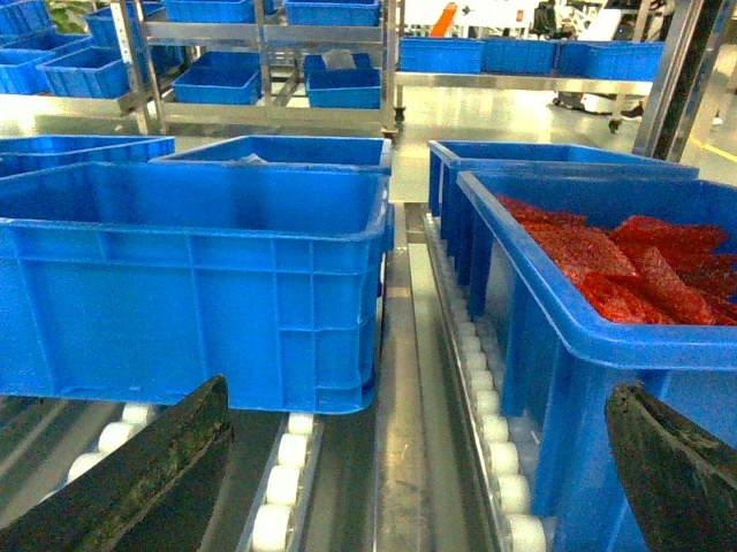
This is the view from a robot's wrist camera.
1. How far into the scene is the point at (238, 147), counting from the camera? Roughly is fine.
97 cm
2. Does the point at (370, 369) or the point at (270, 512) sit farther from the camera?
the point at (370, 369)
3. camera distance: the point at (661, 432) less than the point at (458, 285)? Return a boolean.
true
